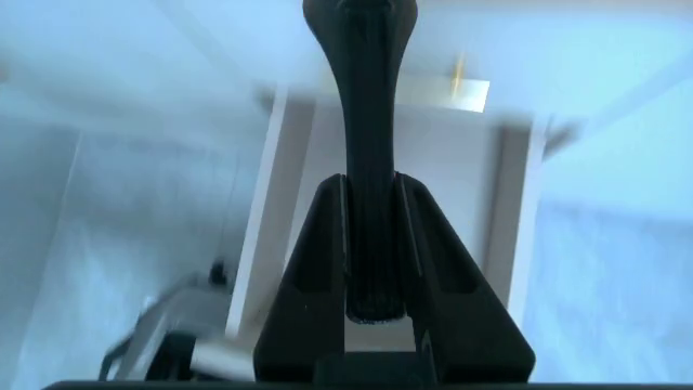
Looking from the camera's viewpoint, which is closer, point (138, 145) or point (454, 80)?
point (454, 80)

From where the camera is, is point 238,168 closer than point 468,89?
No

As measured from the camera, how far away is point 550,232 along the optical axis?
2.893 ft

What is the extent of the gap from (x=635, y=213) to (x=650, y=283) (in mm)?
170

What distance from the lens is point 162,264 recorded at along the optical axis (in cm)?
108.4

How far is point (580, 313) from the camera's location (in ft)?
2.849

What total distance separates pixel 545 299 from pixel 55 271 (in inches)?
58.57

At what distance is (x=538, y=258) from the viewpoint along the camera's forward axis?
883mm

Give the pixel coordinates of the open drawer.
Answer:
(265, 217)

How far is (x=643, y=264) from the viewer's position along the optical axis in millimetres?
845

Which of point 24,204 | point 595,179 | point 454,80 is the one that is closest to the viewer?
point 454,80

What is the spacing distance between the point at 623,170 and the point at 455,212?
0.277m

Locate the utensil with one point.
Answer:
(368, 141)

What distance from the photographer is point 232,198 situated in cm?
104.4

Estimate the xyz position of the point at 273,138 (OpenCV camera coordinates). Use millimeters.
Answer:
(-99, -77, 487)

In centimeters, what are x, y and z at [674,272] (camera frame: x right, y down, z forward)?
(78.3, 18.7, 83.6)

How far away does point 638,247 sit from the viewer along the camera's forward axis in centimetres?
85.0

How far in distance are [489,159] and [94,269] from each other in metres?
1.220

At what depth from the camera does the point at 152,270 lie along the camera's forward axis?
1.092 m
